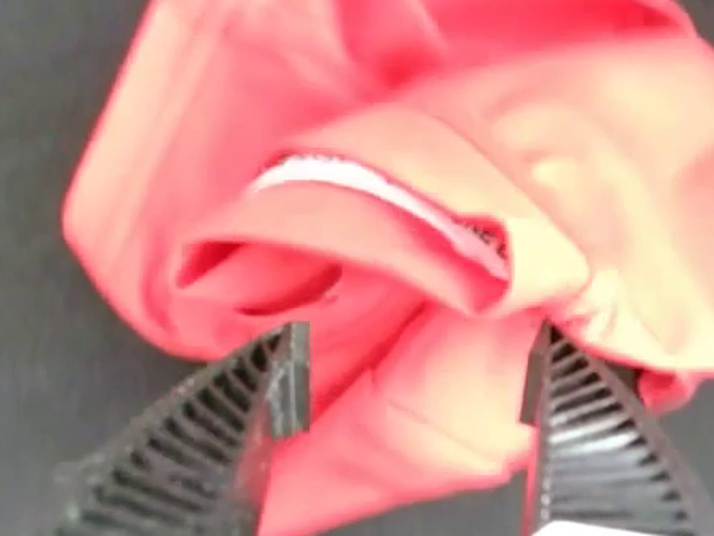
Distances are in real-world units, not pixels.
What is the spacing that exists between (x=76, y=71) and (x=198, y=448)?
0.543ft

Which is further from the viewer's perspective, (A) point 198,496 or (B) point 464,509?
(B) point 464,509

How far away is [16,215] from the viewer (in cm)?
21.3

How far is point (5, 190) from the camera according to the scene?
21.6cm

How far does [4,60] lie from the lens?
22.9 cm

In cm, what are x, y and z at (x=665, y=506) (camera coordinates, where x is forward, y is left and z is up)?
(8.5, -3.5, -2.7)

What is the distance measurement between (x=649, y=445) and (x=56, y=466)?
15.1 centimetres

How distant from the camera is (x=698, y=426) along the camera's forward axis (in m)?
0.171

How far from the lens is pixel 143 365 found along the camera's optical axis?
19.4 centimetres

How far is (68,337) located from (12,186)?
0.051m

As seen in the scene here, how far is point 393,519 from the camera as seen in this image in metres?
0.174

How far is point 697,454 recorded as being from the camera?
0.169 metres

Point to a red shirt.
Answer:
(435,180)

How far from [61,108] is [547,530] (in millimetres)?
194

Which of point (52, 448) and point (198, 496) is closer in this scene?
point (198, 496)

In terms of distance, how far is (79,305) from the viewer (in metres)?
0.201

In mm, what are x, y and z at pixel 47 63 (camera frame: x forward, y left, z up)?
(226, 96, 64)
